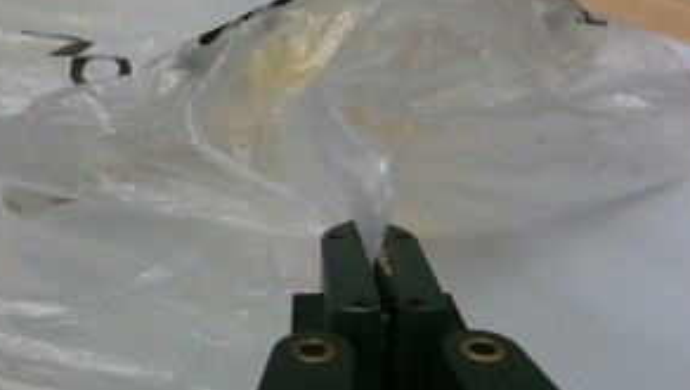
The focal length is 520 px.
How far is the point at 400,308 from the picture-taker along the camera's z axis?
0.077m

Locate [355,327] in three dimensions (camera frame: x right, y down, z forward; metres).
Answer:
(0.002, 0.020, 0.077)

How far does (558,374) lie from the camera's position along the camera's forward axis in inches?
7.99

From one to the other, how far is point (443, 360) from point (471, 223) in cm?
17.9

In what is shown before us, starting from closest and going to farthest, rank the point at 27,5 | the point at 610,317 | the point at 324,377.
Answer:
the point at 324,377 < the point at 610,317 < the point at 27,5

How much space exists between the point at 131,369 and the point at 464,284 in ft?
0.470

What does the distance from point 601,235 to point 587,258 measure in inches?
0.63

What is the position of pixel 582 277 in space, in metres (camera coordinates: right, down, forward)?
(0.104, 0.036, 0.230)

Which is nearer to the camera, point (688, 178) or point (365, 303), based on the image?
point (365, 303)

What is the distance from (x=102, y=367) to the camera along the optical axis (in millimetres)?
195

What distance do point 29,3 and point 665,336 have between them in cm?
45.1

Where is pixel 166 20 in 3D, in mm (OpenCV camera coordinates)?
(-129, -126, 369)

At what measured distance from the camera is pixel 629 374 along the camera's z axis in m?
0.203

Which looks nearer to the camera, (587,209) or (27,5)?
(587,209)

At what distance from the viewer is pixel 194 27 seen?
360mm

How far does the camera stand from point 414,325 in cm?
7.6

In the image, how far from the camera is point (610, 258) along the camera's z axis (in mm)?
235

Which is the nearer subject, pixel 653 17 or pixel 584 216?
pixel 584 216

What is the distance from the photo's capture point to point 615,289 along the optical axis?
0.226 m

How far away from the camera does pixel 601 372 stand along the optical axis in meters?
0.203

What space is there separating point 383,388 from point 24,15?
0.412 meters

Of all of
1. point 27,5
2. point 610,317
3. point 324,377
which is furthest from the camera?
point 27,5
